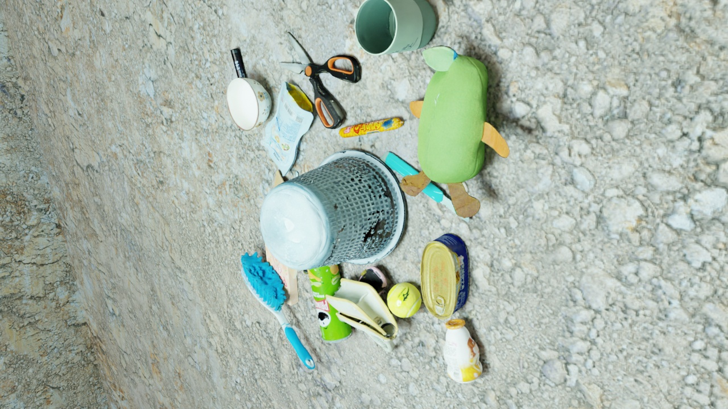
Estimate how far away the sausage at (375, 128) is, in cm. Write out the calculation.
Edge pixels: (338, 133), (404, 121)
True span across the line of sight: about 12.1 cm
Span in the image = sqrt((404 - 338)^2 + (133 - 121)^2) = 67 px
Focal length: about 520 px
Depth = focal length * true span / span in the image = 520 * 12.1 / 67 = 93.9 cm
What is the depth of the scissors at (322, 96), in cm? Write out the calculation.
Edge pixels: (290, 41), (361, 67)
True span across the line of sight: about 14.6 cm
Span in the image = sqrt((361 - 290)^2 + (67 - 41)^2) = 76 px
Depth = focal length * true span / span in the image = 520 * 14.6 / 76 = 99.9 cm
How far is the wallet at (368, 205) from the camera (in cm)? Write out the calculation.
Edge pixels: (368, 163), (368, 247)
True span across the line of sight: about 16.6 cm
Span in the image = 247 - 163 = 84 px
Depth = focal length * true span / span in the image = 520 * 16.6 / 84 = 102.8 cm
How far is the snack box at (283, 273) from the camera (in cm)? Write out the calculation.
Edge pixels: (265, 245), (293, 304)
True span across the line of sight: about 16.1 cm
Span in the image = sqrt((293 - 265)^2 + (304 - 245)^2) = 65 px
Depth = focal length * true span / span in the image = 520 * 16.1 / 65 = 128.8 cm
